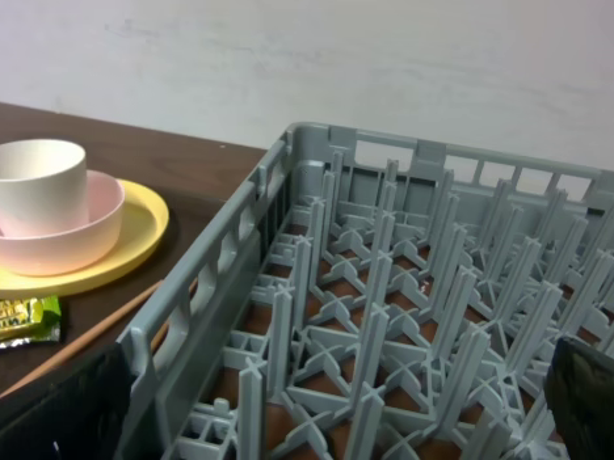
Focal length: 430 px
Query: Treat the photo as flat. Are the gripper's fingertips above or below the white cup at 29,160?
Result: below
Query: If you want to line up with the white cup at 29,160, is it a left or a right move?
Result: left
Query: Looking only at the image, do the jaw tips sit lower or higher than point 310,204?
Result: lower
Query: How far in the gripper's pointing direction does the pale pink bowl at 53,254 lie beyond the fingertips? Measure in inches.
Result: 8.3
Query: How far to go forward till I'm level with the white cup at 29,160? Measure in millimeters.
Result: 257
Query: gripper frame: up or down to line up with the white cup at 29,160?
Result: down
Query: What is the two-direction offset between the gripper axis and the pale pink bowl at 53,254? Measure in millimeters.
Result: 215 to the left, then 86 down
